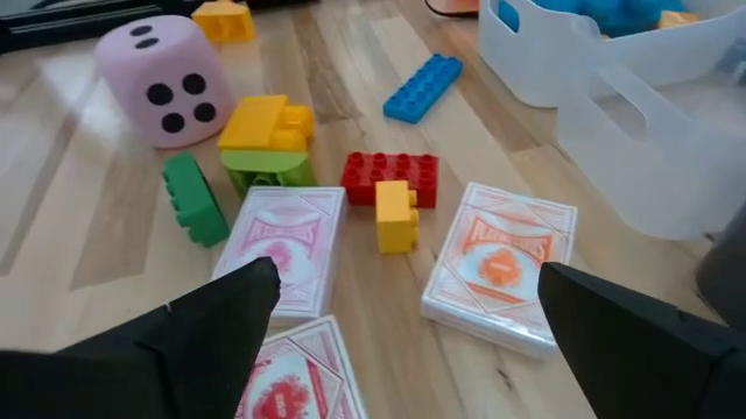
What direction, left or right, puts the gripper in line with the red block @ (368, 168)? left
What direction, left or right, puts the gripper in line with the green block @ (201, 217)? left
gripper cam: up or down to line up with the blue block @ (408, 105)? up
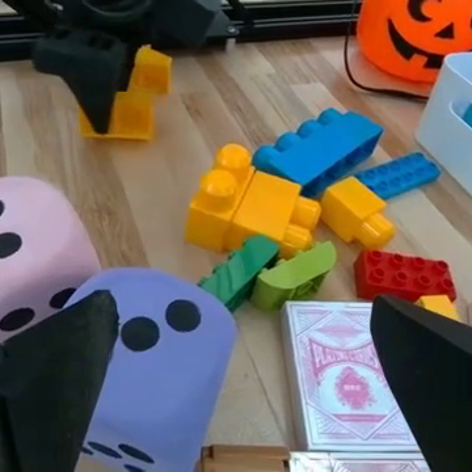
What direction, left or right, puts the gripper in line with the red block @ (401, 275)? right
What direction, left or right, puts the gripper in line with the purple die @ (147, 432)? left
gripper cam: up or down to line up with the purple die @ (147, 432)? down
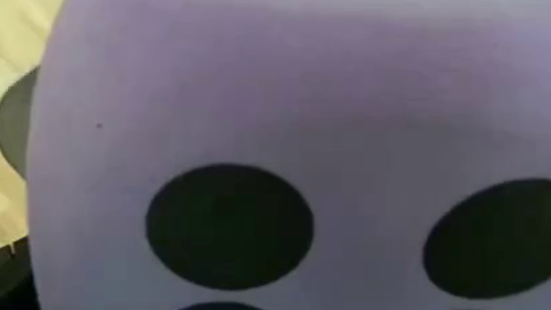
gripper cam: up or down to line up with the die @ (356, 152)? up
